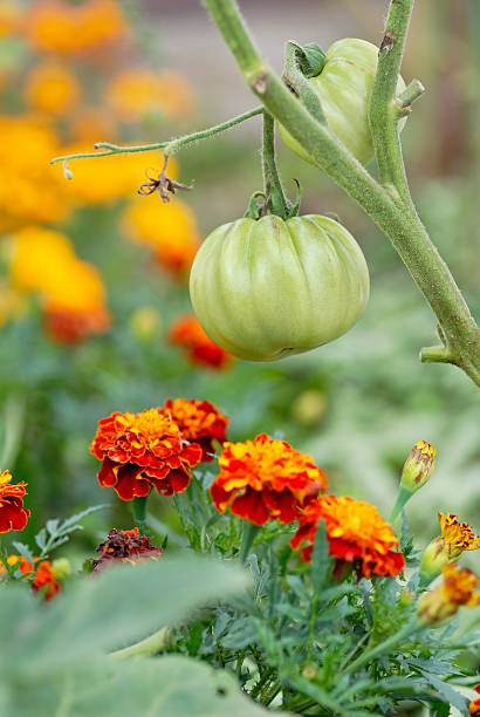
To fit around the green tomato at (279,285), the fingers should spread 0.077 m.
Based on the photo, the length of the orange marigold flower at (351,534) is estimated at 0.045 m.
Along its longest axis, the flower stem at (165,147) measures 0.091 m.
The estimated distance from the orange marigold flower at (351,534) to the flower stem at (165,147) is 0.181 m.
